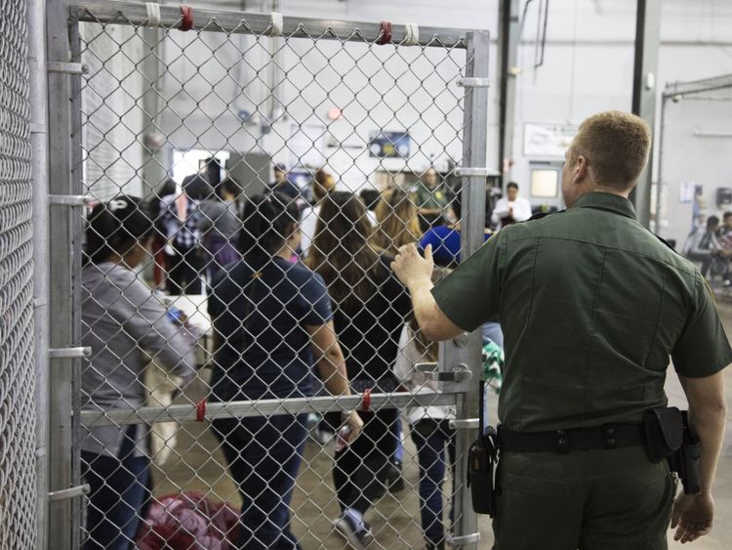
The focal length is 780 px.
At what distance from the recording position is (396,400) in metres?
2.29

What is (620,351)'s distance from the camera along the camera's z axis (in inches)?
77.3

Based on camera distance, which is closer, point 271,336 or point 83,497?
point 83,497

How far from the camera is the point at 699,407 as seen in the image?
211cm

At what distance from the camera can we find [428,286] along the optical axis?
2133 mm

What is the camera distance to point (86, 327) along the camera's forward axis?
8.14 feet

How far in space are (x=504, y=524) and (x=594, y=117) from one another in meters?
1.09

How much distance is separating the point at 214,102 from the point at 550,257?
12.4m

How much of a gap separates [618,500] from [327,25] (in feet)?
4.82

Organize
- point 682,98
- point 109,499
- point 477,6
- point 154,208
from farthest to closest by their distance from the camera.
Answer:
point 477,6, point 682,98, point 154,208, point 109,499

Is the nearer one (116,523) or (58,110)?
(58,110)

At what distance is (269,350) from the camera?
9.05 ft

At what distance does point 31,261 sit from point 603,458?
148cm

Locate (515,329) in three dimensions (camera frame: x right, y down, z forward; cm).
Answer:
(39, 14, 202)

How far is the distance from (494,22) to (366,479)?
39.8 feet

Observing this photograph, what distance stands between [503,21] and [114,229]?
12777 mm

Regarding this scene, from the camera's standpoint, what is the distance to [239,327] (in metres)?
2.64

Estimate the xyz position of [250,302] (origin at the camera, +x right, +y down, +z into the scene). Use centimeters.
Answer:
(-38, 9, 255)

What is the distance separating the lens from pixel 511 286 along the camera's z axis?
6.59 ft

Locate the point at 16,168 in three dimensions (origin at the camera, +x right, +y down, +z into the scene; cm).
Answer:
(-74, -22, 164)

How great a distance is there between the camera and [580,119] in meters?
14.5

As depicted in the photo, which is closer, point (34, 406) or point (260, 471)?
point (34, 406)

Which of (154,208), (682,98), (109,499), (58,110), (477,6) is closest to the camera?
(58,110)
